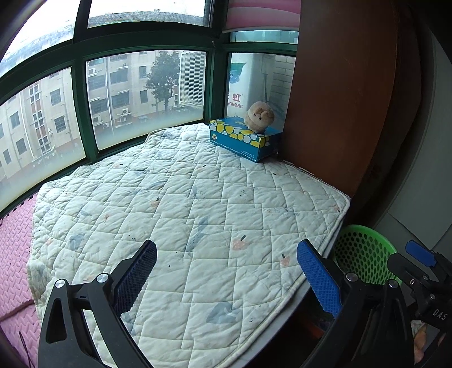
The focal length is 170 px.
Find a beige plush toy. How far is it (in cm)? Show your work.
Position in the image: (259, 117)
Endpoints: (249, 107), (268, 126)
Size in the image = √((268 − 249)² + (126 − 107)²) = 27 px
True size ≈ 7.6 cm
Depth = focal length × true size / size in the image = 170 × 7.6 / 27 = 47.9 cm
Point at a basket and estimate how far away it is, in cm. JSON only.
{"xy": [363, 250], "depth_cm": 42.4}
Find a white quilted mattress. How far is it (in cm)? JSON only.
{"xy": [226, 220], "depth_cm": 35.3}
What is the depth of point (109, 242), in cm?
27.8
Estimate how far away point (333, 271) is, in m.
0.071
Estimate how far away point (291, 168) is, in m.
0.526
